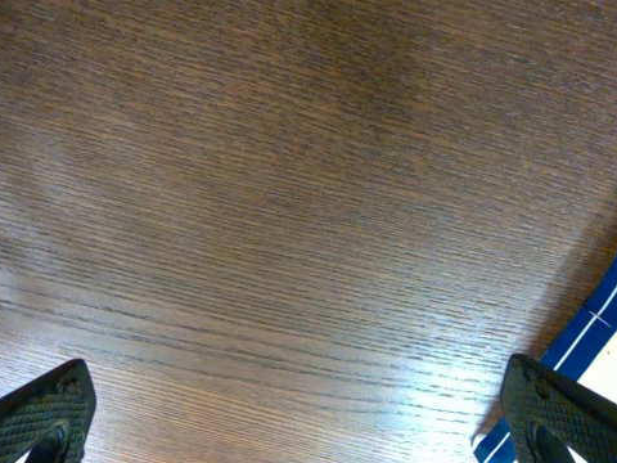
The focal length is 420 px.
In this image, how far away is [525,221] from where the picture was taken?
5.52 inches

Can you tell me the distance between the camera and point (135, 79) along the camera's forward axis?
13.0cm

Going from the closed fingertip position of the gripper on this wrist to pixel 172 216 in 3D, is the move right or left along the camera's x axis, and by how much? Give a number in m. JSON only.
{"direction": "left", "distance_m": 0.045}

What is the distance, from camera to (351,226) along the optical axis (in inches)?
5.69

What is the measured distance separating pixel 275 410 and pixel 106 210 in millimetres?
107

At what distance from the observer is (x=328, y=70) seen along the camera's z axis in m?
0.126

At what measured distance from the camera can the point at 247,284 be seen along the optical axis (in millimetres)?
155

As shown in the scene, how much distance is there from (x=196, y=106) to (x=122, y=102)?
0.079 feet

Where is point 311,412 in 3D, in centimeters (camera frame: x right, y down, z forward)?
(0.1, 7.6, 17.6)

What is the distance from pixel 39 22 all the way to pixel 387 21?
106mm

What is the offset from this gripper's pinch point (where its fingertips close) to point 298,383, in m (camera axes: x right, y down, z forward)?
(-0.001, 0.029, 0.076)

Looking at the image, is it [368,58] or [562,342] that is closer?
[368,58]

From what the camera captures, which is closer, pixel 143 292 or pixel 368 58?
pixel 368 58

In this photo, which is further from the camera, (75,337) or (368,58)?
(75,337)

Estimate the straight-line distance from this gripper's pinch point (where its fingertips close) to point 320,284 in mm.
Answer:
60

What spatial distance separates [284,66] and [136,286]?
0.097 m

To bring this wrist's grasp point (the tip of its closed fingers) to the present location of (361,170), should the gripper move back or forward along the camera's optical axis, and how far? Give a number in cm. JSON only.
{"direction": "forward", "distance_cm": 4.2}

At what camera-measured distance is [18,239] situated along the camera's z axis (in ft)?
0.505

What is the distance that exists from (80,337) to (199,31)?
12.9 cm

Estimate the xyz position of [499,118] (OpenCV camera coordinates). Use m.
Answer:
(0.059, -0.035, 0.129)

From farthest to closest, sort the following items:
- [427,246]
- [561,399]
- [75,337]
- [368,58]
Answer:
[75,337], [427,246], [368,58], [561,399]

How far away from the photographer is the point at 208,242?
15.0cm

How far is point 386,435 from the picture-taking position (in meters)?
0.178

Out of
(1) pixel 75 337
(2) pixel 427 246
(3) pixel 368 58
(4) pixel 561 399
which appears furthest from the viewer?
(1) pixel 75 337

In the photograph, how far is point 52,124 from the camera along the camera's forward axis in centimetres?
13.7

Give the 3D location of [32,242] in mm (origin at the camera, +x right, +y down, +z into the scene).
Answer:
(-104, 4, 154)
